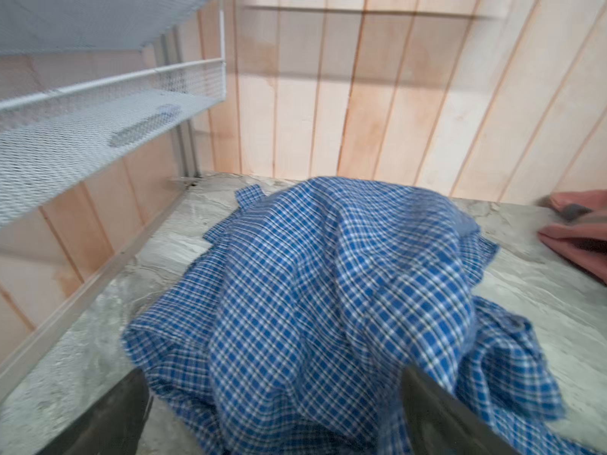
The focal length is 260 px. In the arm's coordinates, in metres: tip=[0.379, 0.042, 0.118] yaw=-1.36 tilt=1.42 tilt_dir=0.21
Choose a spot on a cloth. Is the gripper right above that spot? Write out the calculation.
Cloth: pixel (331, 284)
Going straight down, the gripper lands at: (270, 451)
Gap right in the image ≈ 0.034 m
Gap up in the image ≈ 0.055 m
Image right, in the arm's axes = (cos(yaw), sin(yaw)) = (cos(-1.36), sin(-1.36)) = (0.209, -0.978)
Image up, in the arm's axes = (-sin(yaw), cos(yaw)) = (0.978, 0.209)
Move = gap right × image right + gap up × image up = 0.034 × (0.209, -0.978) + 0.055 × (0.978, 0.209) = (0.061, -0.022) m
Target = tip + move = (0.379, 0.042) + (0.061, -0.022) = (0.440, 0.020) m
Length of the move = √(0.061² + (-0.022)²) = 0.065 m
Lined up (within 0.02 m)? 0.065 ≥ 0.02, so no
